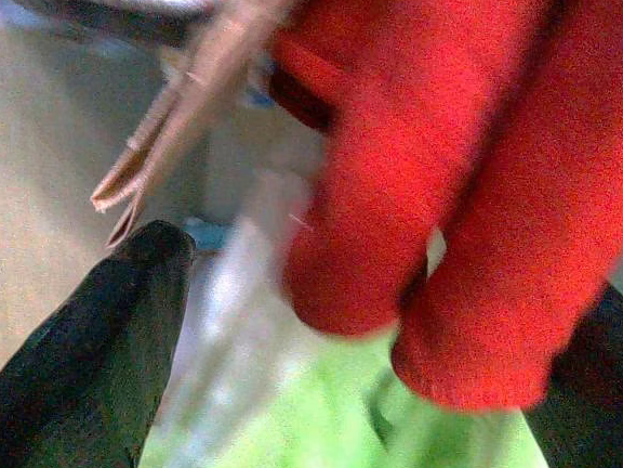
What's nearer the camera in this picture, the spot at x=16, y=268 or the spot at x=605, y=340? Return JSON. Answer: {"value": "spot at x=605, y=340"}
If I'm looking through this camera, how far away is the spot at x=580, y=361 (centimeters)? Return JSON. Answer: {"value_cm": 6.5}
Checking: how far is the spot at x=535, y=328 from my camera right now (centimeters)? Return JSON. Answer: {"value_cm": 6.1}
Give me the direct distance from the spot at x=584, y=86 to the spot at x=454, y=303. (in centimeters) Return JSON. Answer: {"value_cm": 3.3}
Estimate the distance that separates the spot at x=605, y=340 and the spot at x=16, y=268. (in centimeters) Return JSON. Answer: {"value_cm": 54.6}
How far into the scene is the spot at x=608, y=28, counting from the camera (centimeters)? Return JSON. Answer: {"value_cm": 5.5}
